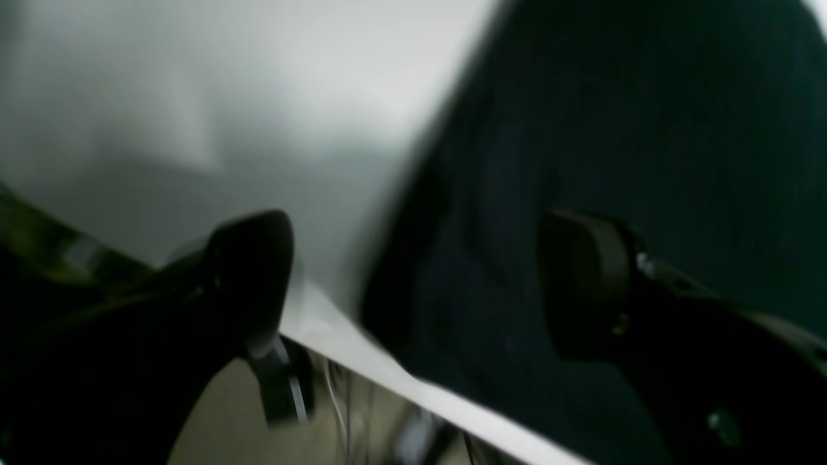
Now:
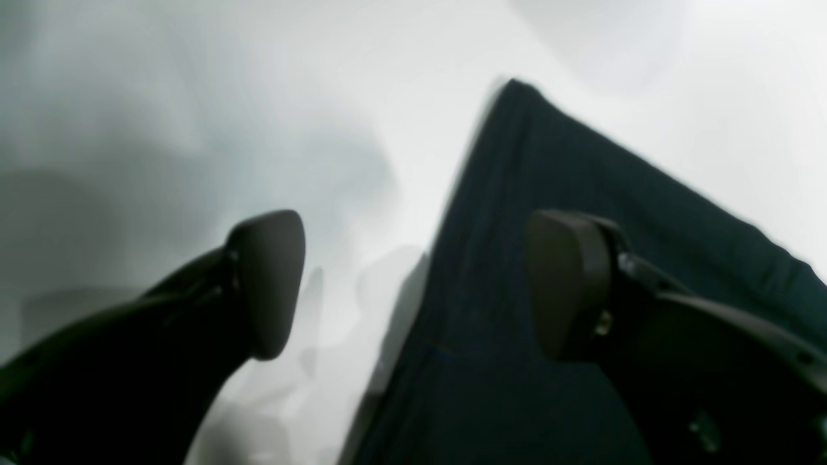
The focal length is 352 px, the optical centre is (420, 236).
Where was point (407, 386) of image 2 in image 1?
[545, 26]
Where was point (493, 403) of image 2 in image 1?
[614, 67]
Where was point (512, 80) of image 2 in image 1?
out of view
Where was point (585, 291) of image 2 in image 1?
on the gripper
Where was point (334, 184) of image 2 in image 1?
out of view
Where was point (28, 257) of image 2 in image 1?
out of view
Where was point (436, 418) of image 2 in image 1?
[565, 61]
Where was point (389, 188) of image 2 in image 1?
out of view
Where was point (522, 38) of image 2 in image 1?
out of view
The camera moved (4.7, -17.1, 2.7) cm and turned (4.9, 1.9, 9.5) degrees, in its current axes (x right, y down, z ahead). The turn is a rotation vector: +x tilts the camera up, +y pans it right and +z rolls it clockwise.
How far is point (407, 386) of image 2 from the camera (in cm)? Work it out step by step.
In image 1: (545, 26)
Lens distortion: small
Corrected for the turn = (545, 26) rotated by (-4.9, -1.9, -9.5) degrees = (495, 51)
Disparity in y = 51 - 386 = -335 px
Pixels from centre = 51 - 236 = -185 px
Depth = (focal length * move down - pixels from centre * move ahead) / disparity = (352 * (-17.1) - (-185) * 2.7) / (-335) = (-6019.2 - (-499.5)) / (-335) = -5519.7 / (-335) = 16.5 cm
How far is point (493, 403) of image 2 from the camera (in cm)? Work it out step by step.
In image 1: (614, 67)
Lens distortion: small
Corrected for the turn = (614, 67) rotated by (-4.9, -1.9, -9.5) degrees = (566, 78)
Disparity in y = 78 - 403 = -325 px
Pixels from centre = 78 - 236 = -158 px
Depth = (focal length * move down - pixels from centre * move ahead) / disparity = (352 * (-17.1) - (-158) * 2.7) / (-325) = (-6019.2 - (-426.6)) / (-325) = -5592.6 / (-325) = 17.2 cm
